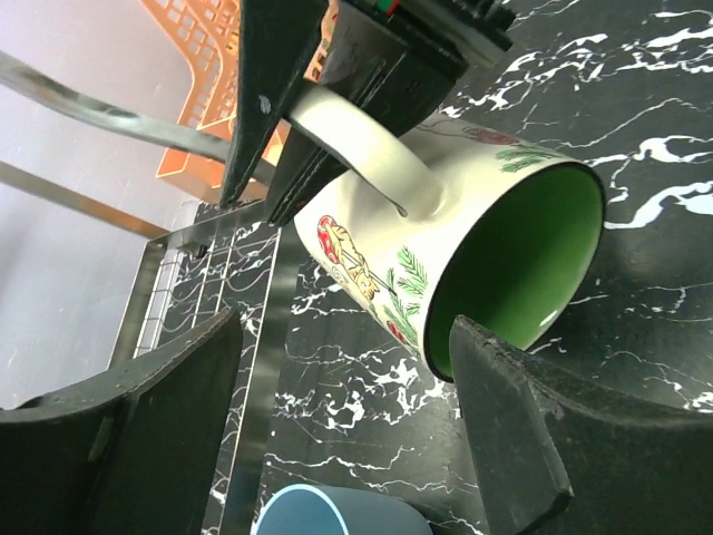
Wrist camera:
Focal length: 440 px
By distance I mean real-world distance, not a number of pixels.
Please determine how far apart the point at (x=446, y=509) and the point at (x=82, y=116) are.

39.3 cm

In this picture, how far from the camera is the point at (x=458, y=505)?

28.7 cm

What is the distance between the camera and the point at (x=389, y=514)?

25.7 cm

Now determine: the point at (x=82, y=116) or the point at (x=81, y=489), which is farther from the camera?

The point at (x=82, y=116)

